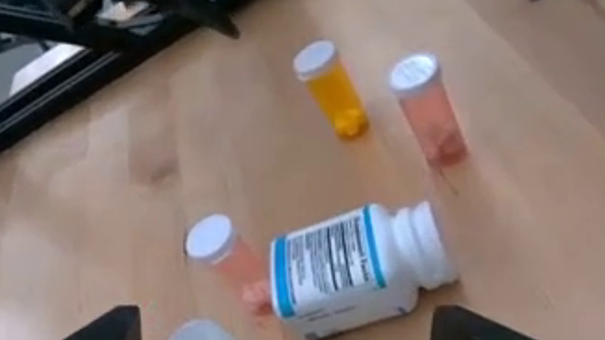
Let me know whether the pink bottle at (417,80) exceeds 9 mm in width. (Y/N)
Y

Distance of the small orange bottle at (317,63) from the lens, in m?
about 0.346 m

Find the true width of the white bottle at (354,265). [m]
about 0.052 m

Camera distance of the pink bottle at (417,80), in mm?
about 294 mm

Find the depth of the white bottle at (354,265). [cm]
about 27.4 cm

